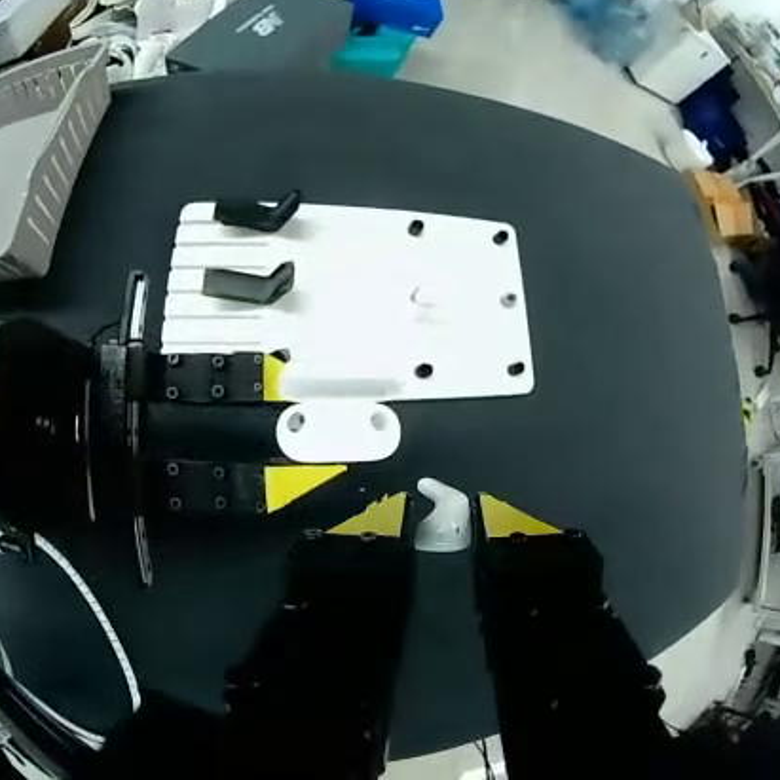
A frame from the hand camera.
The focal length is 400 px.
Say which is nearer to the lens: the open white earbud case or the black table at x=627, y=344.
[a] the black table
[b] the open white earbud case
[b]
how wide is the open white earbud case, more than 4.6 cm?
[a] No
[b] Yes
[a]
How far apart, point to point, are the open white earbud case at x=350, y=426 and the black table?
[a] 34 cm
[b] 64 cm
[a]
